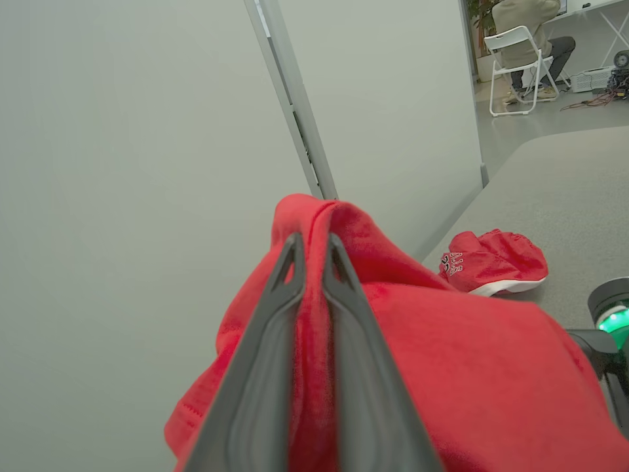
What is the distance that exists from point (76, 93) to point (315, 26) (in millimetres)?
508

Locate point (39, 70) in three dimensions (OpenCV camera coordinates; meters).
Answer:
(-0.359, -0.216, 0.380)

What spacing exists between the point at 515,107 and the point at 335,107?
3522mm

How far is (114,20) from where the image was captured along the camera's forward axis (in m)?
0.43

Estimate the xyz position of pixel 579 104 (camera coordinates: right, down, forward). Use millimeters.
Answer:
(2488, -1232, 2906)

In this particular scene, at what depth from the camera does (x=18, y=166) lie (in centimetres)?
38.0

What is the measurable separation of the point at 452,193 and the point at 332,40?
0.75 m

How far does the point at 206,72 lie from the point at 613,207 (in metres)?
0.85

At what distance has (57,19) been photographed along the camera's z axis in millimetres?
383

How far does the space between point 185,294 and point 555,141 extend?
49.24 inches

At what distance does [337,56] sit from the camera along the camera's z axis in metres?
0.74

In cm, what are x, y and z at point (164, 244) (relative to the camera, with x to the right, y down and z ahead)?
(-25.4, 1.4, 53.2)

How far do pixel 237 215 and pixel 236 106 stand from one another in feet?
0.69

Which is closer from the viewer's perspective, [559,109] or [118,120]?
[118,120]

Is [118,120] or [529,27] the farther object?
[529,27]

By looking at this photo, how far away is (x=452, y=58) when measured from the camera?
1106 millimetres

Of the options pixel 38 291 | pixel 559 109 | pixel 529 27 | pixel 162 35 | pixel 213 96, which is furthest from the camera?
pixel 559 109

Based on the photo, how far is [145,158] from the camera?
49.1 centimetres

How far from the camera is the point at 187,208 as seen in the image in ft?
1.81

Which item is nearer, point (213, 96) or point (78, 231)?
point (78, 231)

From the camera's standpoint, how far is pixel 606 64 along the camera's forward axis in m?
2.82

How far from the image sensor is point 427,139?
1.05 meters

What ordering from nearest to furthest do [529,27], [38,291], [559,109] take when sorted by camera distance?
[38,291] → [529,27] → [559,109]
